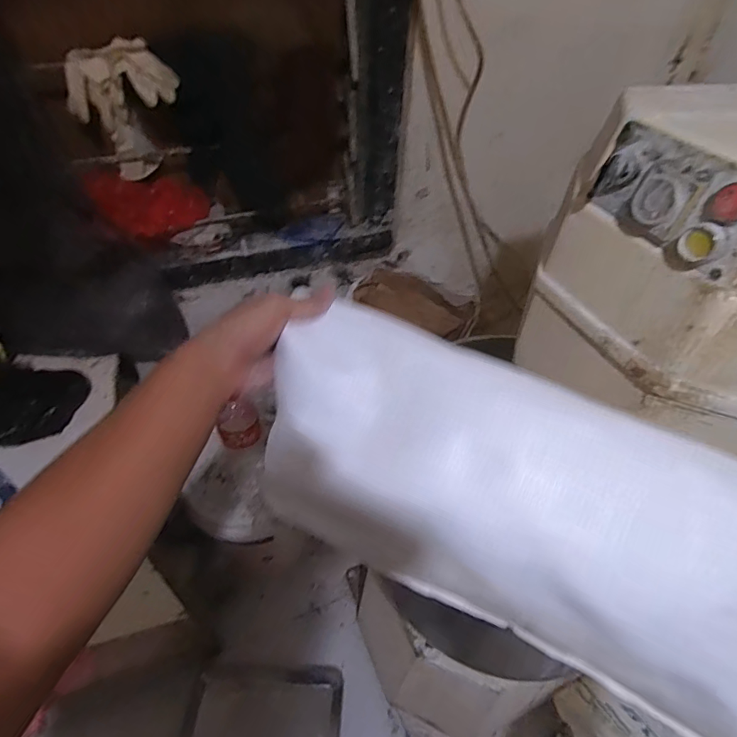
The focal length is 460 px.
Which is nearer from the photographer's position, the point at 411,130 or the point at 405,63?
the point at 405,63

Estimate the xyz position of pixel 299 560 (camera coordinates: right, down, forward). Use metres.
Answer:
(-0.195, 0.542, 1.301)

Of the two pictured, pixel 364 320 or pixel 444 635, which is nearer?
pixel 364 320

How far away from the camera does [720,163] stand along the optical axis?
1.159ft

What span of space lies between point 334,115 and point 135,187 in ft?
1.316

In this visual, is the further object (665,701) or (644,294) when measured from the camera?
(644,294)

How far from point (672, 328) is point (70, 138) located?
91.3cm

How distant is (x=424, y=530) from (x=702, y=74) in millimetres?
1294

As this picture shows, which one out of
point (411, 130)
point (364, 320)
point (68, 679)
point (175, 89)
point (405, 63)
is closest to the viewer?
point (364, 320)

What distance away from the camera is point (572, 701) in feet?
3.213

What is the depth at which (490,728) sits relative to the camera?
1.036 metres

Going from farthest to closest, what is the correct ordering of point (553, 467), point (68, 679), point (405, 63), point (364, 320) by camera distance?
point (68, 679)
point (405, 63)
point (364, 320)
point (553, 467)

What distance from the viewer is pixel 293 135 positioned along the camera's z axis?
2.925ft

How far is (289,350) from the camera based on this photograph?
360mm

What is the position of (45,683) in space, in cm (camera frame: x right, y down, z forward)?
(-15.3, 14.9, 21.8)

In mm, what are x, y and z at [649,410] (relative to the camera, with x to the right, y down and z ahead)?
(269, 40, 442)

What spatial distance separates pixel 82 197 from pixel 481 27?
0.725 metres

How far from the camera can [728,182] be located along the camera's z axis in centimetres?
34.8

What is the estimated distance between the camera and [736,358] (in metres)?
0.379

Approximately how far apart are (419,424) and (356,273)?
76.1 cm

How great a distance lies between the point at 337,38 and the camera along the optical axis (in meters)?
0.841

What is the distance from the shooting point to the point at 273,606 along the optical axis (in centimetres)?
124.7

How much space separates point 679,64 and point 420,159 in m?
0.663
